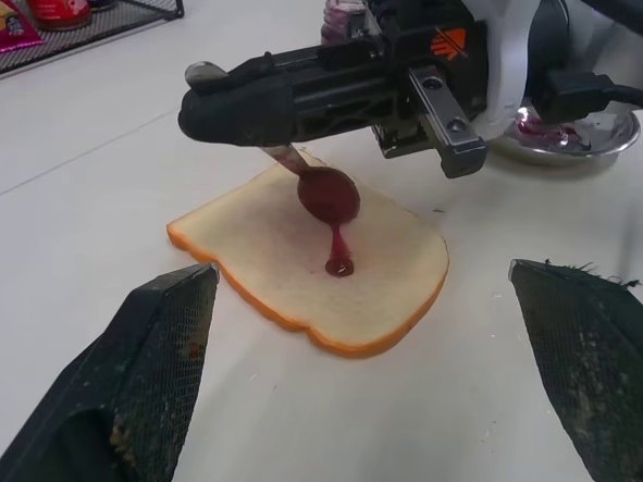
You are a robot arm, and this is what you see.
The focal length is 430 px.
which nearer the surface at (354,457) or the surface at (430,225) ... surface at (354,457)
distance from camera to the surface at (151,22) (mm) ... 464
measured depth of the surface at (337,82) (mm) ... 151
the surface at (626,169) depth value (mm) ... 294
direct distance the surface at (354,457)–the surface at (626,169) (mm) ... 277
the surface at (641,365) depth from viewpoint (mm) ... 61
